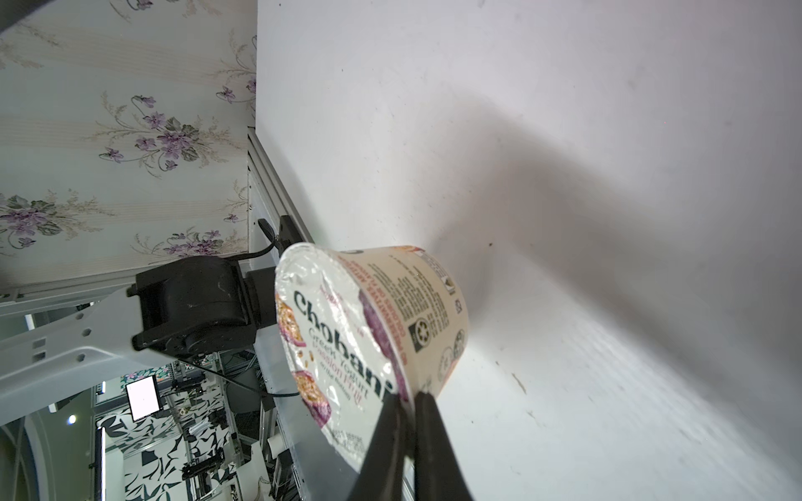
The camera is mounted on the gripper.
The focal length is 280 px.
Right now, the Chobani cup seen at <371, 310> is 3.6cm from the gripper tips.
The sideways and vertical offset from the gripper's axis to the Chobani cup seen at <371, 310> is 0.9cm to the left and 3.4cm up.
